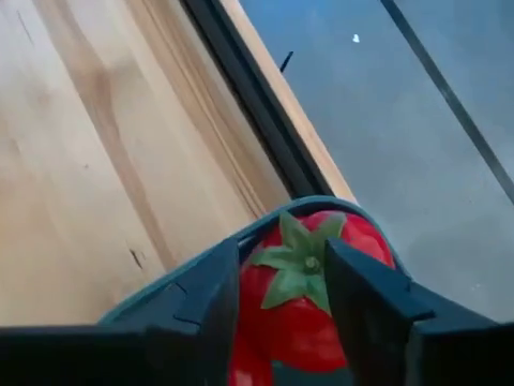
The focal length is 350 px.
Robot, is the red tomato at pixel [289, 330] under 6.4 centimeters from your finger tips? yes
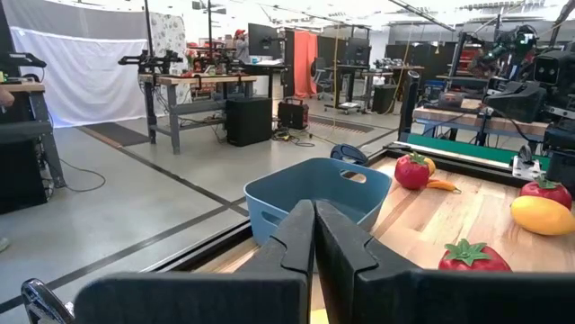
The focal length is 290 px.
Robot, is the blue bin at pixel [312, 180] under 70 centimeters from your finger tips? yes
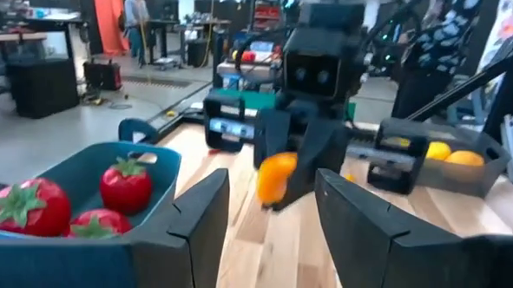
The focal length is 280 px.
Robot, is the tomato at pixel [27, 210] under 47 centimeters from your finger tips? yes
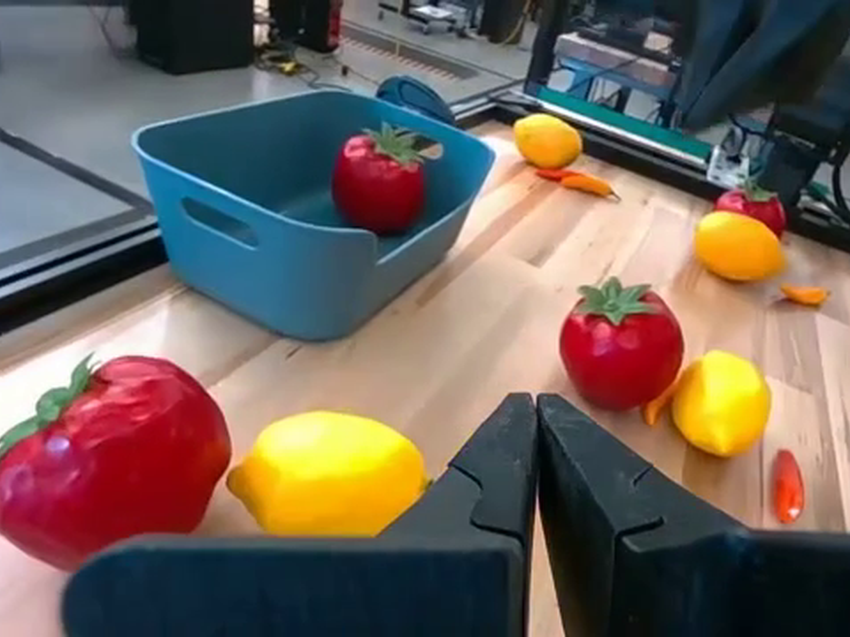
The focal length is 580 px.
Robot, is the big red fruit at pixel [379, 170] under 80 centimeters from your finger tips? yes
